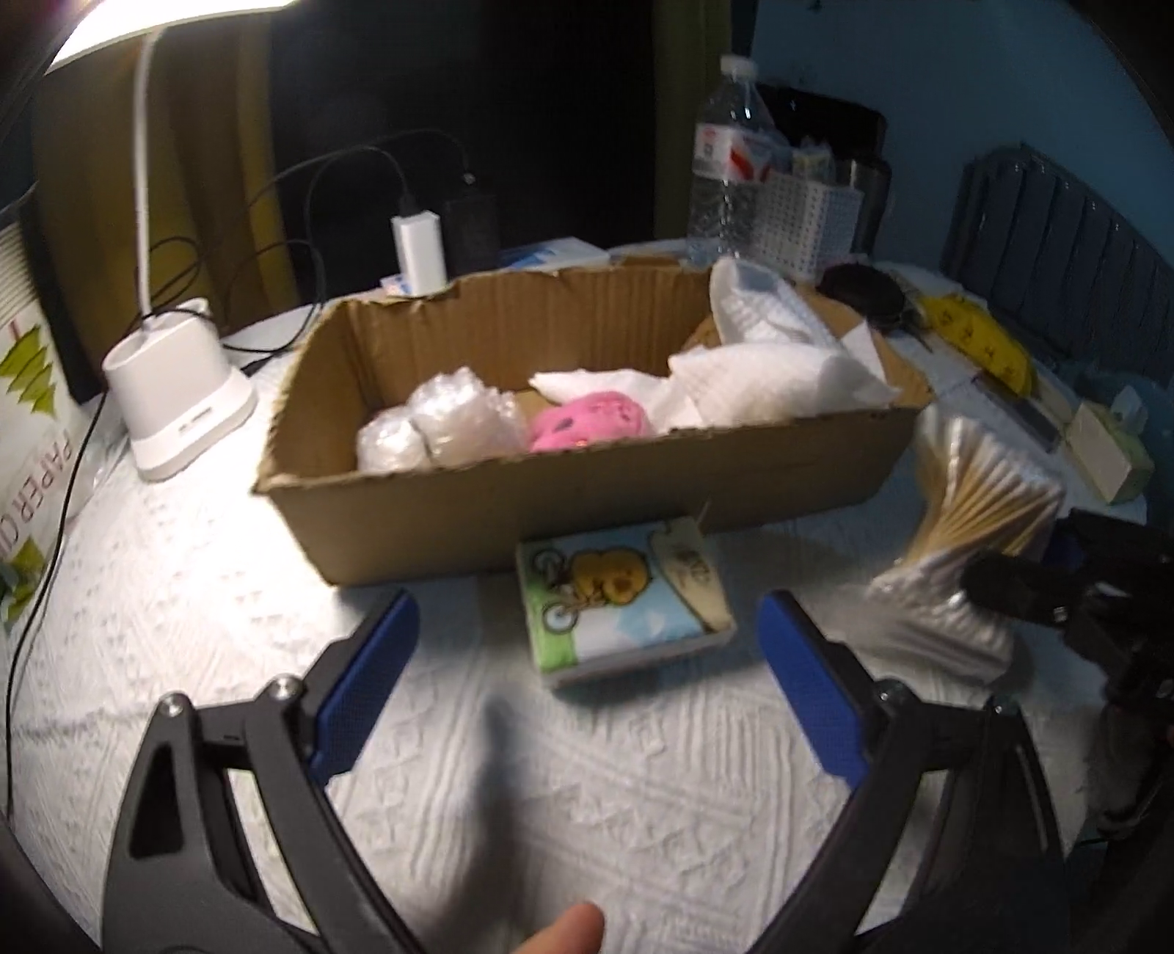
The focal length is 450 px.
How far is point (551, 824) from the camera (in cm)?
10.4
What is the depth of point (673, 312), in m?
0.23
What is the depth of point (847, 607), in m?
0.16
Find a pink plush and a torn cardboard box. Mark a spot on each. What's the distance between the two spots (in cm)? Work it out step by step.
Pink plush: at (605, 415), depth ≈ 17.8 cm
Torn cardboard box: at (365, 528), depth ≈ 12.6 cm
Difference across the image ≈ 8.5 cm
Depth difference = 17.8 - 12.6 = 5.2 cm
Distance = √(difference across the image² + depth difference²) = √(8.5² + 5.2²) = 10.0 cm
